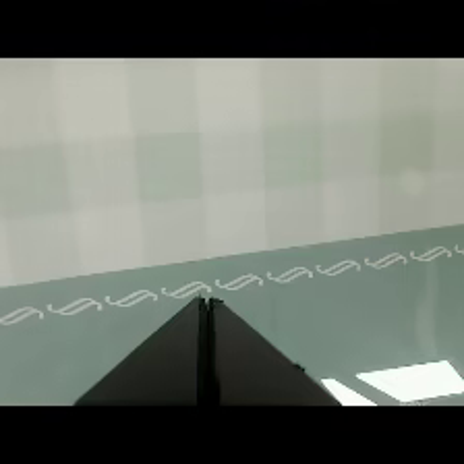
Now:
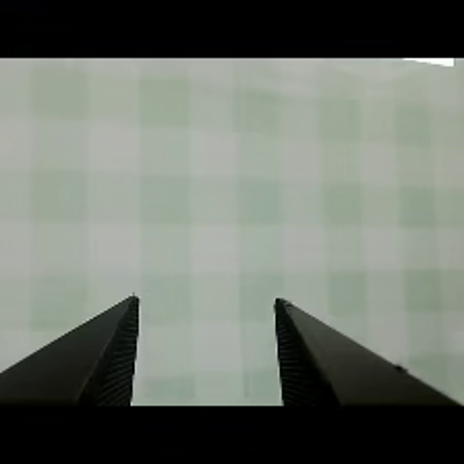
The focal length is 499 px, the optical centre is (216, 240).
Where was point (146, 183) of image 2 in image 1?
out of view
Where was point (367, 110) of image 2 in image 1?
out of view
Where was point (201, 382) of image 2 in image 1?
[204, 139]
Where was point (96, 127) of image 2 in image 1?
out of view
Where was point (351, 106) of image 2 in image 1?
out of view
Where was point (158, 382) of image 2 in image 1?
[149, 139]
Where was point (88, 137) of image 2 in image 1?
out of view
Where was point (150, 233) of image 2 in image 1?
out of view
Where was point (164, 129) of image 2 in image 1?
out of view
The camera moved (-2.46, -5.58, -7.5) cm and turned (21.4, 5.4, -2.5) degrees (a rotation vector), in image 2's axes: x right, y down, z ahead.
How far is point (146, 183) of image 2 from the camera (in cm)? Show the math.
In image 1: out of view, so can't triangulate
Depth by eye ≈ 37.6 cm
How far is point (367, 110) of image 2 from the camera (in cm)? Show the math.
In image 1: out of view, so can't triangulate
Depth by eye ≈ 43.8 cm
